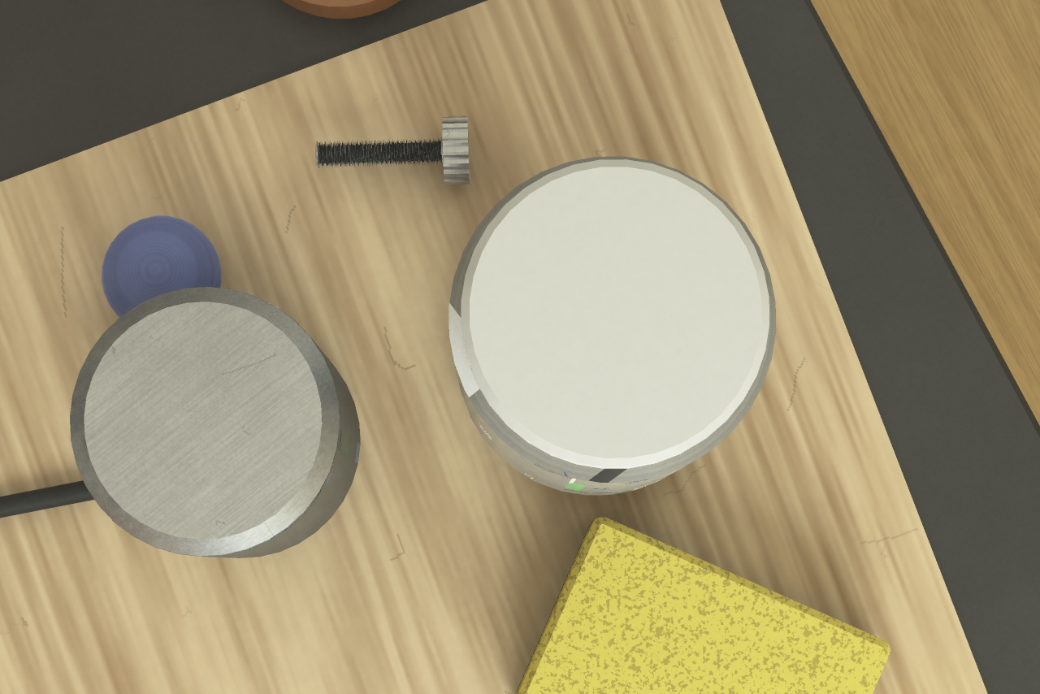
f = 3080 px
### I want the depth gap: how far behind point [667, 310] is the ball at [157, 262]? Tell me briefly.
Close to 120 millimetres.

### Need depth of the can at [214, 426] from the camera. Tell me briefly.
About 749 millimetres.

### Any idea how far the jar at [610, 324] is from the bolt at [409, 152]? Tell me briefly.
roughly 161 millimetres

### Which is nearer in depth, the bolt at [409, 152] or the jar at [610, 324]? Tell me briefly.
The jar is nearer.

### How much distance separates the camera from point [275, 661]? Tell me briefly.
It's 867 millimetres away.

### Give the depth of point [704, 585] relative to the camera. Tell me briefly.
I'd say 836 millimetres.

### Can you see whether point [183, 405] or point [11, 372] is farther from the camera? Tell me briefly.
Point [11, 372] is more distant.

